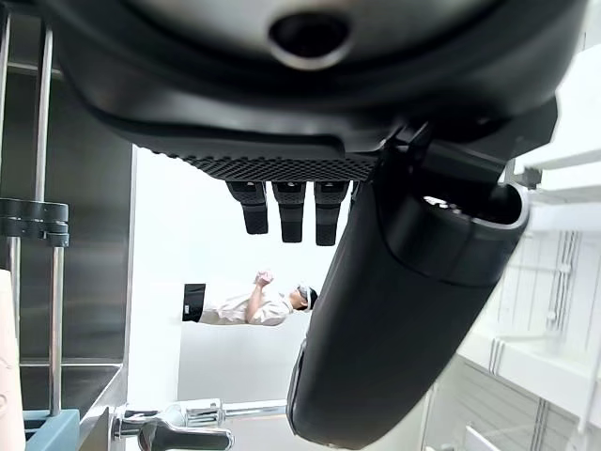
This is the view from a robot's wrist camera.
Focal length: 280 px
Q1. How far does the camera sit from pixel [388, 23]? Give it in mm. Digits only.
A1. 43

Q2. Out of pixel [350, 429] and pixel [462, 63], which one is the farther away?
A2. pixel [350, 429]

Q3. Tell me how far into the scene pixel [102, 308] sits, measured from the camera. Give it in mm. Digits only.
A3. 367

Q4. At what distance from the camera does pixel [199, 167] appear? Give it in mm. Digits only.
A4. 81

